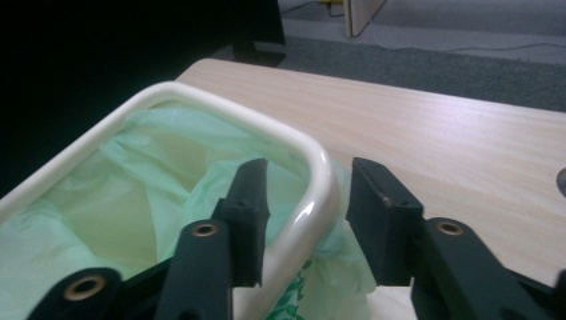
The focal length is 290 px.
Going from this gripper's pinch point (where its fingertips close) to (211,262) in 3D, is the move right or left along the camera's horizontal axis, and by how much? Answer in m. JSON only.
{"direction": "left", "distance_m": 0.023}

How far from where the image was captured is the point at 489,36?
1340mm

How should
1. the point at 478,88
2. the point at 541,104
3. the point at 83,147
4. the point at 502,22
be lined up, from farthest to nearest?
the point at 502,22
the point at 478,88
the point at 541,104
the point at 83,147

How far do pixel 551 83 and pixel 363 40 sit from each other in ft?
2.731

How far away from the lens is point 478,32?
1.378 metres

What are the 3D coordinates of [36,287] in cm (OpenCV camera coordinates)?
(-12.2, 6.2, 14.3)

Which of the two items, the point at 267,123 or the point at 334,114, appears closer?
the point at 267,123

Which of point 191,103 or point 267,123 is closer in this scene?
point 267,123

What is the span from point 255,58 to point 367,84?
1.338 meters

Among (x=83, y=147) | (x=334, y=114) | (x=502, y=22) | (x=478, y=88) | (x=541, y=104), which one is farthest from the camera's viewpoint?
(x=502, y=22)

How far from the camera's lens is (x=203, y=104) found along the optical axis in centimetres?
18.2

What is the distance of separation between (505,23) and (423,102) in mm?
1496

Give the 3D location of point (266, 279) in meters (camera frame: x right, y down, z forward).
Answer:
(-0.005, 0.036, 0.088)

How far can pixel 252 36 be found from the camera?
1.522 m

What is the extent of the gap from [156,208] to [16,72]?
92.8cm

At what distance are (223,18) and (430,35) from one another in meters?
1.045

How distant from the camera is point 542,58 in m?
1.176

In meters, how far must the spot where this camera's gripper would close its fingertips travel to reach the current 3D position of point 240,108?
0.078

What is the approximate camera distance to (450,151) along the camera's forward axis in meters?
0.286

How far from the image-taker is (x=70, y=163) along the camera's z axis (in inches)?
7.08

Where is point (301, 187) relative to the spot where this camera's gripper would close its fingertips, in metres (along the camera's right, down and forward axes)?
(0.001, 0.005, 0.035)

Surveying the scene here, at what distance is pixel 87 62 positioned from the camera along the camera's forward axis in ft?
3.094

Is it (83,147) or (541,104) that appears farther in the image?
(541,104)

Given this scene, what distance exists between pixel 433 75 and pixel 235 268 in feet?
4.705

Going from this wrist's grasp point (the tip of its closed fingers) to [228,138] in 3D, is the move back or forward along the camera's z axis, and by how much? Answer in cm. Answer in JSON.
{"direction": "forward", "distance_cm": 6.1}

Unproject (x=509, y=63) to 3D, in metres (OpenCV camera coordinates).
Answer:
(0.952, -0.413, 1.205)

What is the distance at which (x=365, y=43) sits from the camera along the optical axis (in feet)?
5.081
